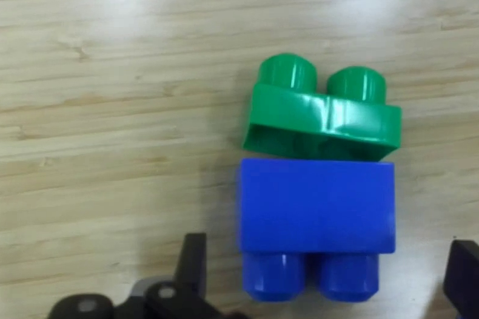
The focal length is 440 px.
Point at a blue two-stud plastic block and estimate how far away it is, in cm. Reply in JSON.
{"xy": [315, 209], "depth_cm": 17.6}
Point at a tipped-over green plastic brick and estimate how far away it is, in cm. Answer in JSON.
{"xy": [339, 124], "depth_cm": 17.8}
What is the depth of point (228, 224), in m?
0.203
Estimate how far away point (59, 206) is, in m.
0.196
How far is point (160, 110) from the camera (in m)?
0.203
